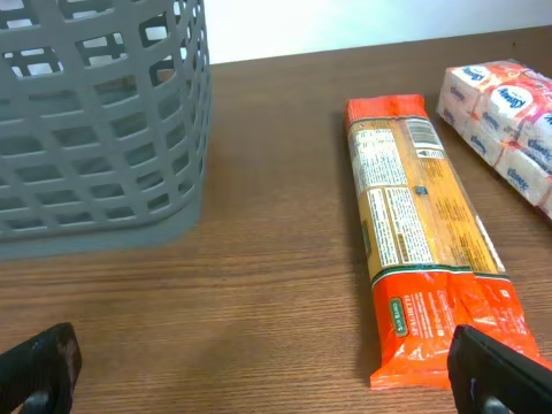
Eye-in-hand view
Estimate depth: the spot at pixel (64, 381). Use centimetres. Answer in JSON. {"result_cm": 9}
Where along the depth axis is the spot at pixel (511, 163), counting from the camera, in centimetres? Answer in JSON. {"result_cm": 33}
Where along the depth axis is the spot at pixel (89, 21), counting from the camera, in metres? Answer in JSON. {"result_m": 0.17}
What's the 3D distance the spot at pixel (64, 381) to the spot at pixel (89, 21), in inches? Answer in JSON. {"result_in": 6}
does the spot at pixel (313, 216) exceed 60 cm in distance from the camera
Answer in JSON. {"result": false}
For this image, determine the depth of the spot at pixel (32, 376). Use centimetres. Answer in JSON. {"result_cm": 7}
